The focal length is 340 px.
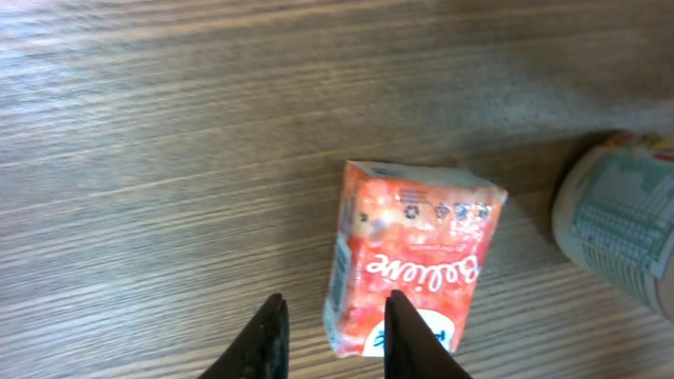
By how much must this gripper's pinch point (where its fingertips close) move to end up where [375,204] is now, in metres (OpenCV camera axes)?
(0.013, -0.029, 0.015)

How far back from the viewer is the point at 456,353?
0.178 metres

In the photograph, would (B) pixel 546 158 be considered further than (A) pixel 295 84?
Yes

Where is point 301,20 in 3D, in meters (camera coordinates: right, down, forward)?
(-0.012, -0.056, 0.112)

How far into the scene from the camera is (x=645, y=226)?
0.382ft

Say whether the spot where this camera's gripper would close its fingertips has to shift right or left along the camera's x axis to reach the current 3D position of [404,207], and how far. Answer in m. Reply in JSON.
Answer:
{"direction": "right", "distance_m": 0.023}

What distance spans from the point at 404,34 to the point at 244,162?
0.239 feet

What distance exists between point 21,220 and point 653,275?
0.706 ft

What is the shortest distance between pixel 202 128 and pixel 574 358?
238mm

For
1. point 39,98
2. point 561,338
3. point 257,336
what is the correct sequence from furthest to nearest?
point 561,338, point 39,98, point 257,336

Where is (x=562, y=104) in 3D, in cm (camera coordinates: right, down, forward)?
(9.5, -3.6, 14.2)

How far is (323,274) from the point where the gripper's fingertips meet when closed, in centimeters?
5.0

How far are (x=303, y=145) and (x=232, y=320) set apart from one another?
0.264ft

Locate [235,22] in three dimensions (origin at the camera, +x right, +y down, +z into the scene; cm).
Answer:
(-3.3, -5.3, 10.8)

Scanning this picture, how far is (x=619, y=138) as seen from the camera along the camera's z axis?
143 mm

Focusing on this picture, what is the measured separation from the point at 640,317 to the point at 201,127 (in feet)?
0.854

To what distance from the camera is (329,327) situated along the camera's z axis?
0.439 feet

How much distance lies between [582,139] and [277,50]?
0.136m

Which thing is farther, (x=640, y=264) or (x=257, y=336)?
(x=640, y=264)

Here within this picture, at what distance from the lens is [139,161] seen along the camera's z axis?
0.116 meters

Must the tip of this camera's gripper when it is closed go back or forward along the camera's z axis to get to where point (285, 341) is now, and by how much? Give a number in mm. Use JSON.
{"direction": "back", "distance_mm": 24}

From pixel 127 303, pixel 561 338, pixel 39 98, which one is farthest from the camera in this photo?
pixel 561 338

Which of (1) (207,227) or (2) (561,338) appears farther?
(2) (561,338)

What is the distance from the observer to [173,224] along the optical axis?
12.5 centimetres

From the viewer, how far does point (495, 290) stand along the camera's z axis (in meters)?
0.169

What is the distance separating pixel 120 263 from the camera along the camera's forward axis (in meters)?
0.126

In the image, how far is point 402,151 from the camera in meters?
0.134
